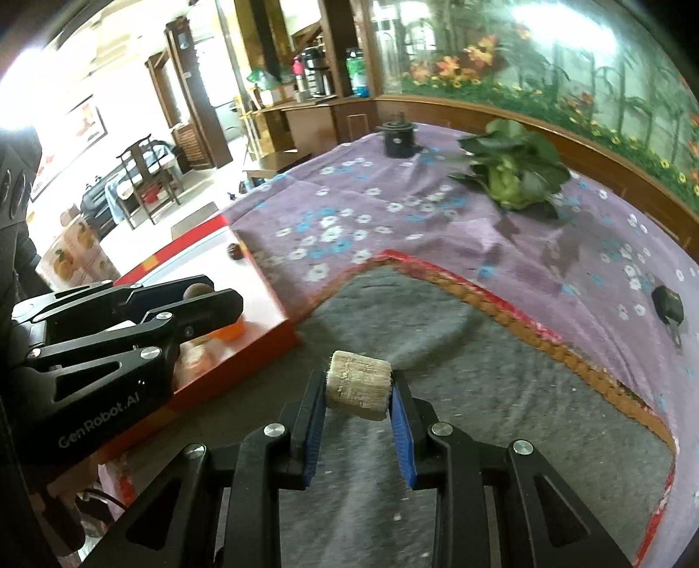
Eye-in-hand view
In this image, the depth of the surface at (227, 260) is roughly 30.8 centimeters.
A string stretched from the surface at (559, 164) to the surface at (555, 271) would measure 14.6 centimeters.
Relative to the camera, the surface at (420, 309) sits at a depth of 22.1 centimeters.
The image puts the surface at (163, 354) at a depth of 7.0 centimeters.
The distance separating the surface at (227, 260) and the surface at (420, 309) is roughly 23.9 centimeters.
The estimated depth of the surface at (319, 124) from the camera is 129.3 centimeters.
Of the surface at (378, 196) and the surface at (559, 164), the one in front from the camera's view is the surface at (559, 164).
